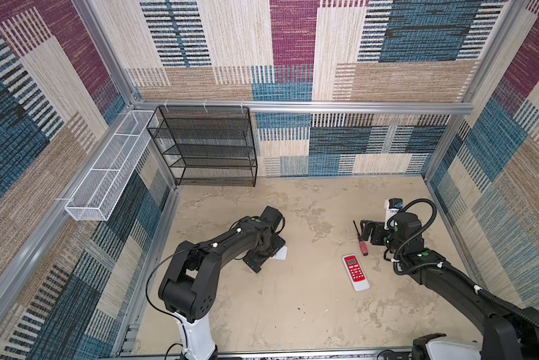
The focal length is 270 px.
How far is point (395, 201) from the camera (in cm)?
77.5
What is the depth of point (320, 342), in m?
0.80
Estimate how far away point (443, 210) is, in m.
1.16
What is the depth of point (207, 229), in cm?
106.3
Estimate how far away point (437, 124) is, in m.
1.07
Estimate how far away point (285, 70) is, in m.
0.89
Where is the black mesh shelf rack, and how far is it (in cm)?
(201, 145), 112.5 cm
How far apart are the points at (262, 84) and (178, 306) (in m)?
0.75
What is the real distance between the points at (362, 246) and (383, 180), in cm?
39.7
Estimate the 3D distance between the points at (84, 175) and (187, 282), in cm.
45.9
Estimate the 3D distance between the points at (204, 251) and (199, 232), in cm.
56.2
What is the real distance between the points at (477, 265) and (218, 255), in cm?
93.6
